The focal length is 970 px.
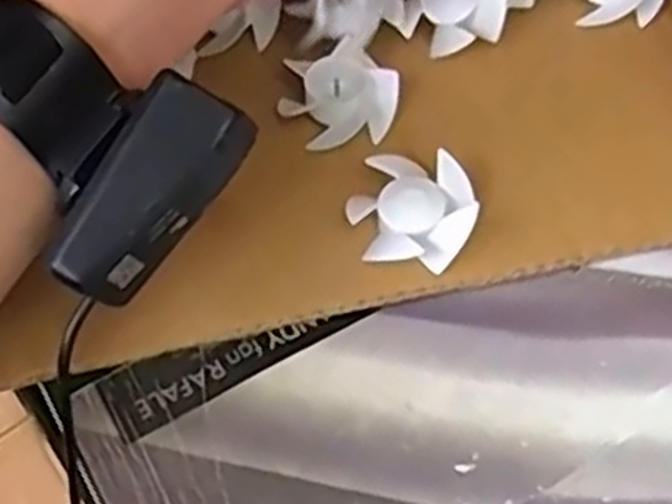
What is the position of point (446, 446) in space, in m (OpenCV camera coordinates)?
(0.037, 0.066, 0.329)

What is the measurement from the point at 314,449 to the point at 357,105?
0.436ft

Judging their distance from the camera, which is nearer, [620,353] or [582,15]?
[620,353]

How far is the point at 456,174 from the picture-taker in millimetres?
356

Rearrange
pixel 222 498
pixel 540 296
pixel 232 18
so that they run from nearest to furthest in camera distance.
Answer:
pixel 222 498 → pixel 540 296 → pixel 232 18

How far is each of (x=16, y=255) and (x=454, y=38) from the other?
19.4 centimetres

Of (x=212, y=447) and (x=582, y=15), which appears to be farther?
(x=582, y=15)

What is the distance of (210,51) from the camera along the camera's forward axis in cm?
40.8

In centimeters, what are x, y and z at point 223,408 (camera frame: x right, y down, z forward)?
(-3.9, 5.4, 33.5)

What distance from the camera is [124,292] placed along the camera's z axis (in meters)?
0.297

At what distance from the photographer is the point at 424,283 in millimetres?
351

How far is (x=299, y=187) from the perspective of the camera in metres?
0.372

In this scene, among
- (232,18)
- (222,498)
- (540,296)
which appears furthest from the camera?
(232,18)

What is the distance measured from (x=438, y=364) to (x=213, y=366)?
7.9 cm

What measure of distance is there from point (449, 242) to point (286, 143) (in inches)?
3.13

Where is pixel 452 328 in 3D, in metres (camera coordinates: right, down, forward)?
(0.042, 0.028, 0.352)

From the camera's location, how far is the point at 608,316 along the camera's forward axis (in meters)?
0.355

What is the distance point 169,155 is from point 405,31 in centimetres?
15.0

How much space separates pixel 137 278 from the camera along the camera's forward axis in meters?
0.297

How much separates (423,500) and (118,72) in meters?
0.168

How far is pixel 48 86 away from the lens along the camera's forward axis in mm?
277

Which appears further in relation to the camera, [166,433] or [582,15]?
[582,15]

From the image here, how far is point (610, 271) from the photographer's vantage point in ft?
1.191
